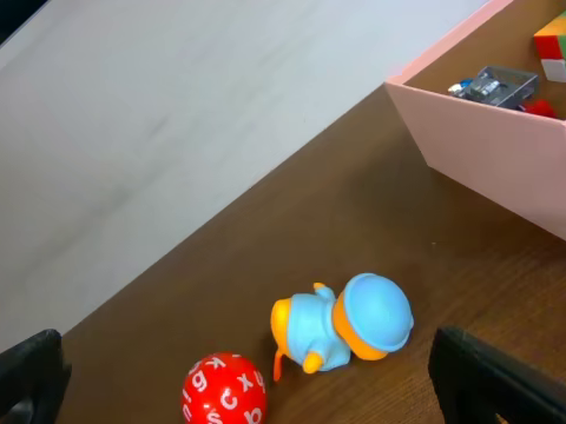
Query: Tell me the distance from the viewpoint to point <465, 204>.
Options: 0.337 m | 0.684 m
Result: 0.337 m
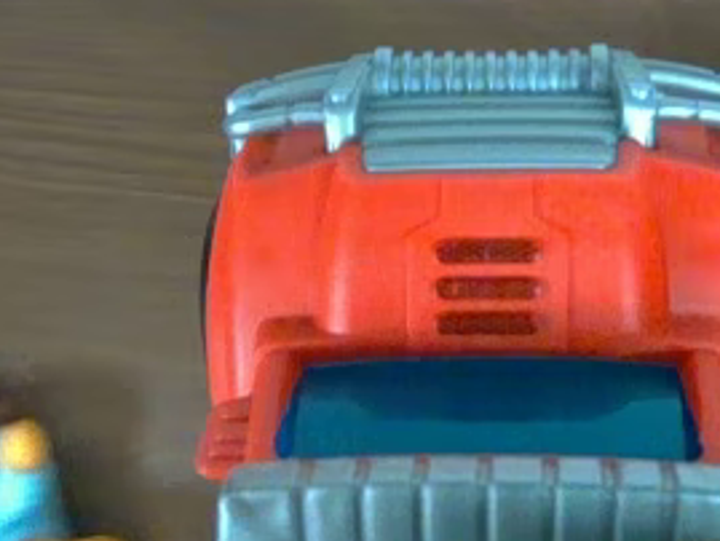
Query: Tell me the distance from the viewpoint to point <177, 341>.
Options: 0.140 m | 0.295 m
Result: 0.295 m
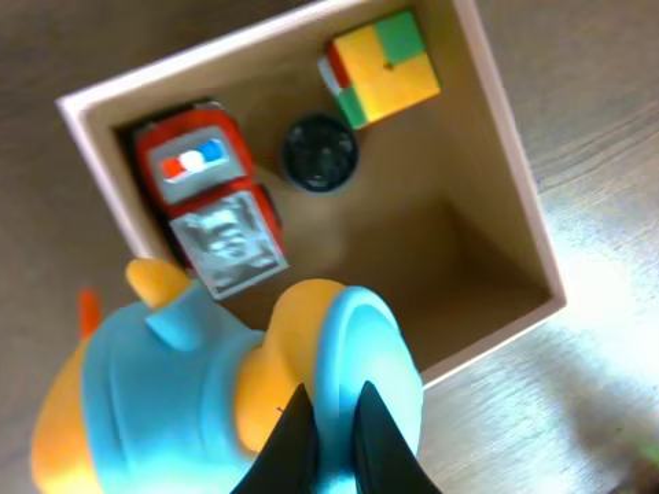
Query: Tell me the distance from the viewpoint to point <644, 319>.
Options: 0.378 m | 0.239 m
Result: 0.378 m
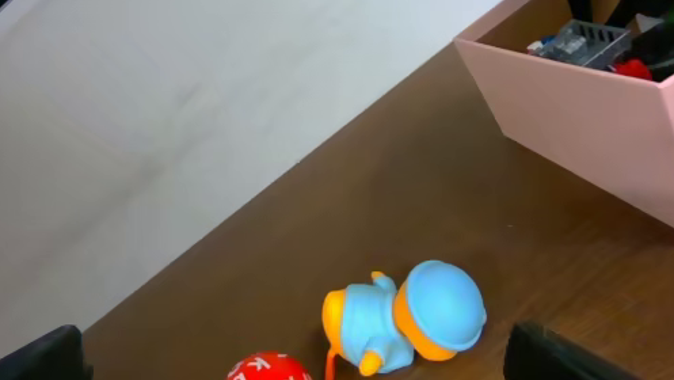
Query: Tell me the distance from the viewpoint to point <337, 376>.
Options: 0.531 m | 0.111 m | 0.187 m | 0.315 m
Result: 0.315 m
